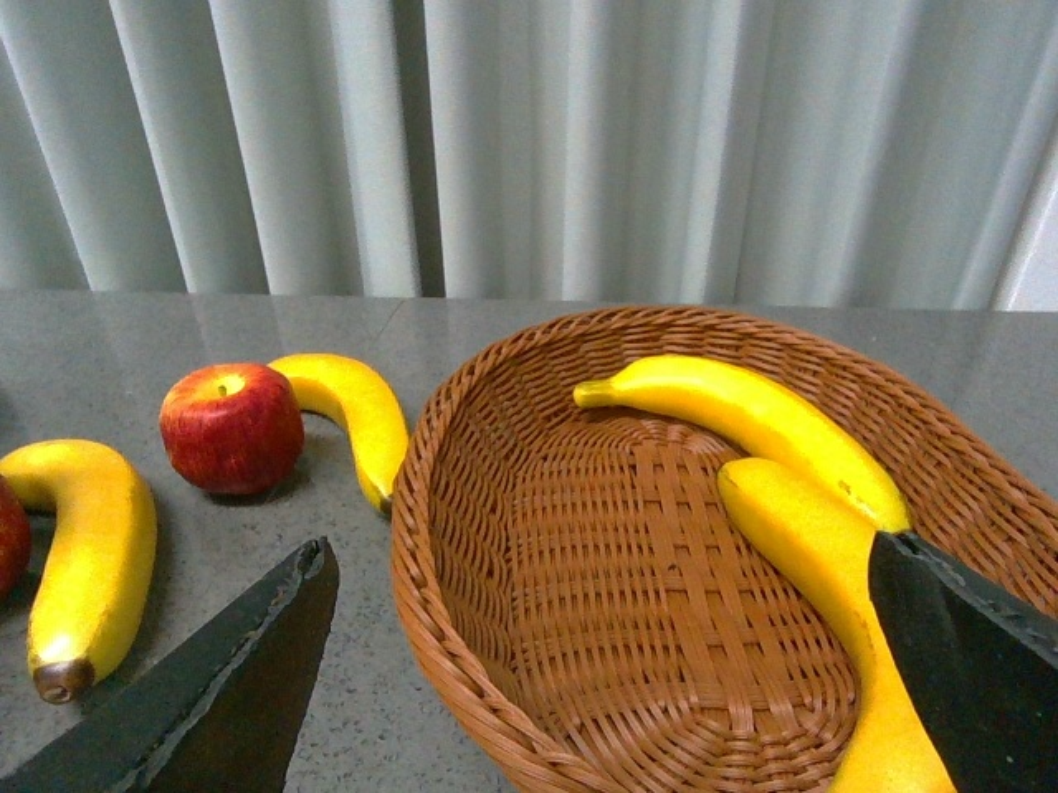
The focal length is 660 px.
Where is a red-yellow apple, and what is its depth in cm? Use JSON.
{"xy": [228, 420], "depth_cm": 33.9}
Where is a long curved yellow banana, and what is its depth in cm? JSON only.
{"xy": [90, 602], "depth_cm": 25.7}
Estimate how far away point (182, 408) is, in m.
0.341
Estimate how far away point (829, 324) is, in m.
0.592
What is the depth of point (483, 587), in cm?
27.7
